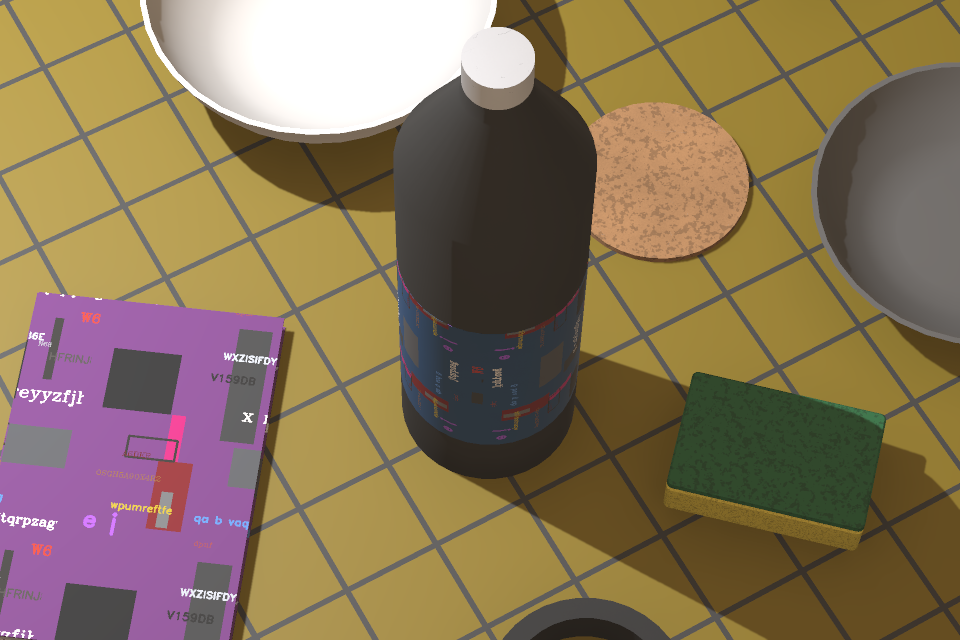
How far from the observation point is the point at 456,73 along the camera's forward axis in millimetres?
1339

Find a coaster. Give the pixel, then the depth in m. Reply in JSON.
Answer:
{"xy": [665, 182], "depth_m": 1.378}

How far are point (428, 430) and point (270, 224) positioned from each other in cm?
16.3

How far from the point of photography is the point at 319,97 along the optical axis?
140.1 centimetres

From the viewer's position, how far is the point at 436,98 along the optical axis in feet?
3.587

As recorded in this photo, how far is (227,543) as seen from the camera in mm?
1270

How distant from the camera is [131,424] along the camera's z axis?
1.300 meters

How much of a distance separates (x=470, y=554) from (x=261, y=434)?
0.121 metres

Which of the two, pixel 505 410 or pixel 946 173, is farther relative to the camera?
pixel 946 173

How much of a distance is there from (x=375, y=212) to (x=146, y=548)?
0.741 ft

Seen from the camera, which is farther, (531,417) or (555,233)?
(531,417)

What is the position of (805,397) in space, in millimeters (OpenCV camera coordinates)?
(162, 39, 1289)

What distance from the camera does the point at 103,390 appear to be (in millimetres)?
1309

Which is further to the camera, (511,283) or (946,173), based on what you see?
(946,173)

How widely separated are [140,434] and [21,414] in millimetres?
61

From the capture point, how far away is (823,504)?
1262mm

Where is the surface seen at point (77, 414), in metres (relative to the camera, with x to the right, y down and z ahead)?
(-0.202, 0.048, 1.302)

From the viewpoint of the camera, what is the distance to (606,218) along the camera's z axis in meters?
1.367
